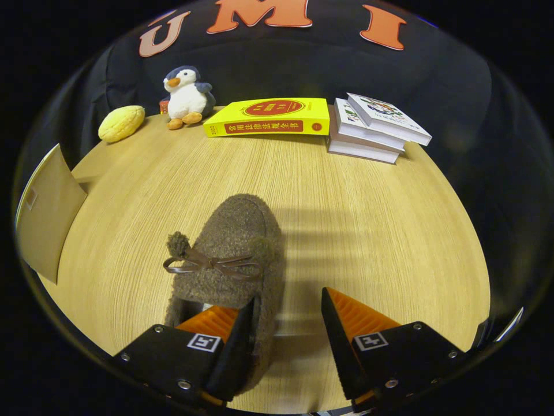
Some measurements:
What is the Euclidean distance between the spot at x=345, y=143 and the worktop @ x=374, y=231? (Unit: inches)
8 inches
Checking: how far is the worktop @ x=374, y=231 from my camera right now? (Unit: inches)
9 inches
Checking: how far is the spot at x=300, y=118 from my camera right now? (Unit: inches)
12 inches
Give me the depth of the spot at x=290, y=311. (Unit: inches)
6 inches
